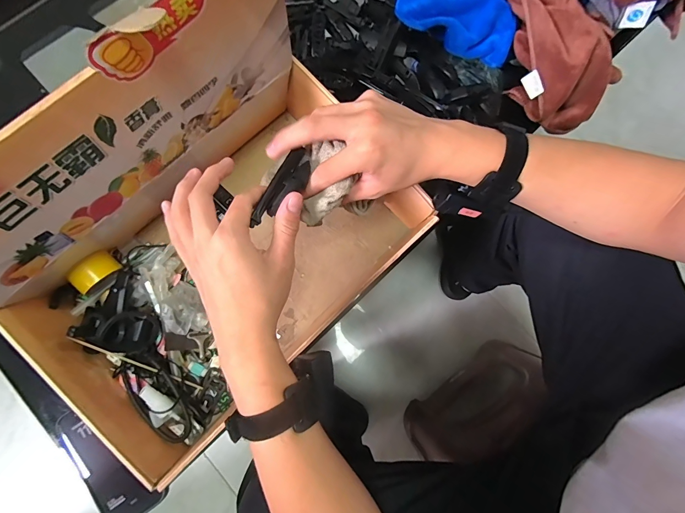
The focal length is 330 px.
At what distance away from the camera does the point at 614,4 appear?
438mm

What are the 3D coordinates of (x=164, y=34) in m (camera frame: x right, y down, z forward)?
(-0.133, -0.166, 0.244)

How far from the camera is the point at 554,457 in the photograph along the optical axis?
1.231ft

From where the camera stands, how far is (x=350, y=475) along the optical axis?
28.5 centimetres

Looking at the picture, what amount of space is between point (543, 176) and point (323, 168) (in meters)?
0.202

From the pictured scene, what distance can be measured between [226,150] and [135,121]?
20.4cm

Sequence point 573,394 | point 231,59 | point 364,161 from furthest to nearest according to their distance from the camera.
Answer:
point 573,394
point 231,59
point 364,161

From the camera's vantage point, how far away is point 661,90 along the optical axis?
1.043m

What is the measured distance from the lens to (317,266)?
44.4 centimetres

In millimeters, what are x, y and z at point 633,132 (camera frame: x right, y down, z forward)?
(946, -402, 1058)

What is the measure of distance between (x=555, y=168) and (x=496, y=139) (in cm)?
6.2

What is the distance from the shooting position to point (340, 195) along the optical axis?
284 millimetres

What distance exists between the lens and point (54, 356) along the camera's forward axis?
35.0 cm

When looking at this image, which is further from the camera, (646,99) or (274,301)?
(646,99)

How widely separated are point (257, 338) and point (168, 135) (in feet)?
0.727

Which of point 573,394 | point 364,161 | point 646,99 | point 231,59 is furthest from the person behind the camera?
point 646,99

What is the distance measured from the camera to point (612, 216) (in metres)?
0.304

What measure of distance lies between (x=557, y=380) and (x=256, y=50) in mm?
512

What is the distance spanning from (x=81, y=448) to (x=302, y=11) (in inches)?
26.86

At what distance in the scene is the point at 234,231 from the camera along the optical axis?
248mm

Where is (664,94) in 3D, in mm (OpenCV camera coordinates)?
(1020, -511, 1030)

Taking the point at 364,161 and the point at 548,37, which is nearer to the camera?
the point at 364,161

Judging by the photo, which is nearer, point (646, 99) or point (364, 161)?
point (364, 161)
